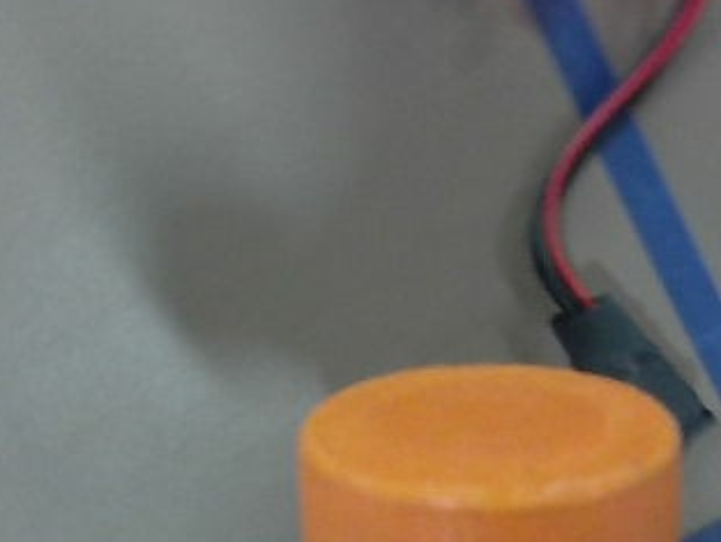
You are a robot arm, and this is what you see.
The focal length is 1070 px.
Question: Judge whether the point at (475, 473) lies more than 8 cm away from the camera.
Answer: Yes

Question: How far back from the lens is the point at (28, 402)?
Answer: 22 cm

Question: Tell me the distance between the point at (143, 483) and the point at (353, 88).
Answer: 9 cm

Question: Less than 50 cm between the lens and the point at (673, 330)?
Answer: Yes

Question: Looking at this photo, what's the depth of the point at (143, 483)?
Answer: 23 cm

